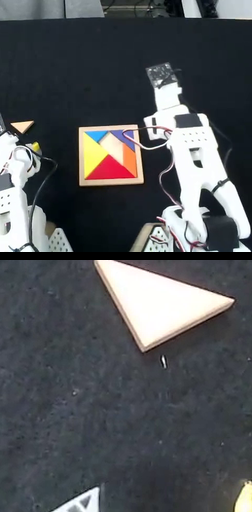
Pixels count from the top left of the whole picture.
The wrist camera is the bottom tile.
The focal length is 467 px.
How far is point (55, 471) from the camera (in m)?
0.16
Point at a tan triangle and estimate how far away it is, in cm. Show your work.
Location: (160, 299)
Edges: (141, 350), (164, 276)
Apparent size = √((164 - 141)² + (350 - 276)²) = 77 px
True size ≈ 2.7 cm
Depth = focal length × true size / apparent size = 467 × 2.7 / 77 = 16.4 cm
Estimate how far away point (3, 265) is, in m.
0.16
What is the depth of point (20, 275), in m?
0.16
